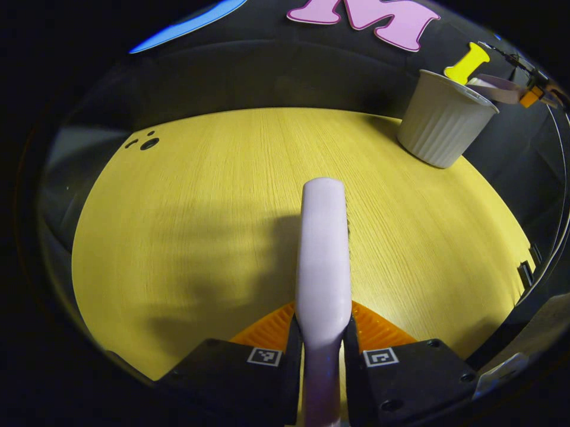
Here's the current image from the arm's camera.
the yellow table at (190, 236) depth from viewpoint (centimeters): 21
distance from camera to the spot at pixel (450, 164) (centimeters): 31
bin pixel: (445, 122)
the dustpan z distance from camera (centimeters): no dustpan in this image
